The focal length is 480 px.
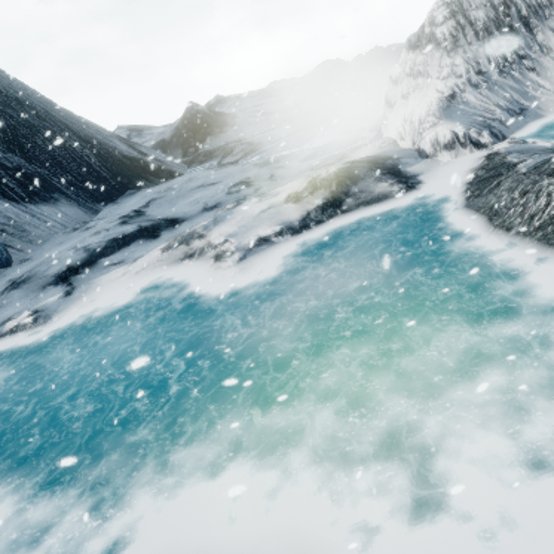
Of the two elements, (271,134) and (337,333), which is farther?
(271,134)

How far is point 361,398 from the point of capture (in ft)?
20.5

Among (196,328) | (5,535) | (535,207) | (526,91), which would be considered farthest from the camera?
(526,91)

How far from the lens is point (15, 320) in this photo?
13821 mm

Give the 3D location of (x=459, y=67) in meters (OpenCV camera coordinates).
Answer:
(6.19, -7.09, 14.91)

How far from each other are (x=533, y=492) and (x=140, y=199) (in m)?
23.1

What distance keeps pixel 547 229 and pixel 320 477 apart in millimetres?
5194

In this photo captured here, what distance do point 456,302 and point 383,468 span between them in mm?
3096

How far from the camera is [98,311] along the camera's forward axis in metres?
12.6

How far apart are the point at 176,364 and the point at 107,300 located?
4.90 metres

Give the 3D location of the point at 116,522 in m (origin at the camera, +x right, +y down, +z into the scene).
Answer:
(-1.82, 2.80, 6.06)

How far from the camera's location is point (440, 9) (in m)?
15.5

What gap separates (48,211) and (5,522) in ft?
62.4

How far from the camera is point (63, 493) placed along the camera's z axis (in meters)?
7.00

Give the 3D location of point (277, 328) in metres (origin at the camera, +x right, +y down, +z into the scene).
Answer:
(0.04, 0.88, 8.60)

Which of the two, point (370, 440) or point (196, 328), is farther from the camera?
point (196, 328)

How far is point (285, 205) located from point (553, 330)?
878 centimetres

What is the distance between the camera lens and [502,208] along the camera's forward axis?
8.40m

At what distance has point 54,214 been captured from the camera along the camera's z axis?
76.3 feet

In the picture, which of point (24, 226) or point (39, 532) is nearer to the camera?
point (39, 532)

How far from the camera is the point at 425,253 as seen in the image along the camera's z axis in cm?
902

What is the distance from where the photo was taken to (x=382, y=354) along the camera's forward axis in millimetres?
6839

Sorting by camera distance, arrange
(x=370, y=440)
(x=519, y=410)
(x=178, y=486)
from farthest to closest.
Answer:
1. (x=178, y=486)
2. (x=370, y=440)
3. (x=519, y=410)
